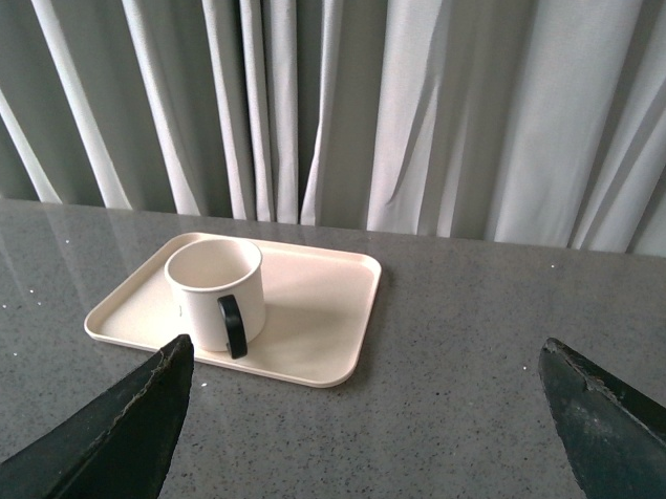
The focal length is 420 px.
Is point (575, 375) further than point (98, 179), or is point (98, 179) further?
point (98, 179)

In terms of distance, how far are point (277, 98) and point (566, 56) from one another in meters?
0.344

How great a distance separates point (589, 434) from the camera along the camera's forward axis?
82 mm

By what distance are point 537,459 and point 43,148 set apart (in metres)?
0.806

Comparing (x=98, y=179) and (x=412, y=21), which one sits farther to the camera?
(x=98, y=179)

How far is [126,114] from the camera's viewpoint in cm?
64.6

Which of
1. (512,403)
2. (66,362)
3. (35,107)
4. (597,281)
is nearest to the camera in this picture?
(512,403)

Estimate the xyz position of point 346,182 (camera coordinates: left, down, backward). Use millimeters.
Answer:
(-21, -101, -636)

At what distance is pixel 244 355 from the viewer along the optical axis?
42.0 cm

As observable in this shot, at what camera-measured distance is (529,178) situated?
0.548 m

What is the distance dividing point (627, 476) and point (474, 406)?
319mm

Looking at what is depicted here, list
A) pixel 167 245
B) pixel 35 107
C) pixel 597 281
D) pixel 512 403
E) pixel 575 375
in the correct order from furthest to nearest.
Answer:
pixel 35 107, pixel 167 245, pixel 597 281, pixel 512 403, pixel 575 375

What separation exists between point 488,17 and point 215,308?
43.4 cm

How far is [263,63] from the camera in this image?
1.762ft

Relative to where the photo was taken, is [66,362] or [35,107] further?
[35,107]

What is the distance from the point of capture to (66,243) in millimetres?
616

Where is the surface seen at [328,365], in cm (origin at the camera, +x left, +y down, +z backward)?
(0.4, 11.4, -41.0)

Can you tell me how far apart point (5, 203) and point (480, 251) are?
81.3cm

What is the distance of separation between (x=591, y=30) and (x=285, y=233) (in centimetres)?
44.9

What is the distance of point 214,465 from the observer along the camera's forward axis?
12.64 inches

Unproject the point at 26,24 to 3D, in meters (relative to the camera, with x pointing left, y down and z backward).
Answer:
(0.441, -0.324, -0.601)

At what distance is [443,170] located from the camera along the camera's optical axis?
1.876 feet

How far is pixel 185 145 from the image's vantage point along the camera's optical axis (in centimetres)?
63.2
